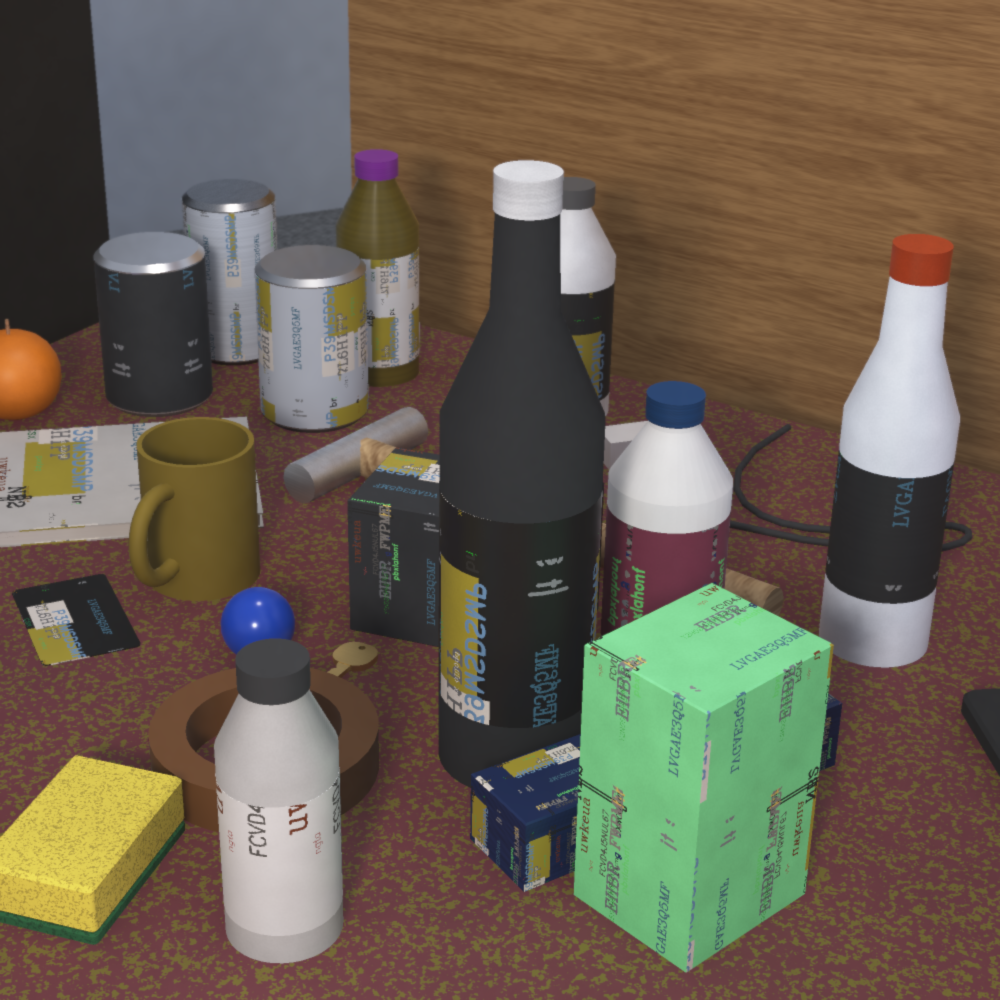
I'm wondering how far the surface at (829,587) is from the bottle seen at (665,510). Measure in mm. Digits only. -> 129
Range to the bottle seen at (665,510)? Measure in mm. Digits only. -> 949
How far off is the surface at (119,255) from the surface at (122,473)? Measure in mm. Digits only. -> 161
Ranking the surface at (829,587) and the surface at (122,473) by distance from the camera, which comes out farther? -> surface at (122,473)
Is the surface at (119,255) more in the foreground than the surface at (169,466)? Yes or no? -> No
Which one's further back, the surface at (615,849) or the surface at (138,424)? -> surface at (138,424)
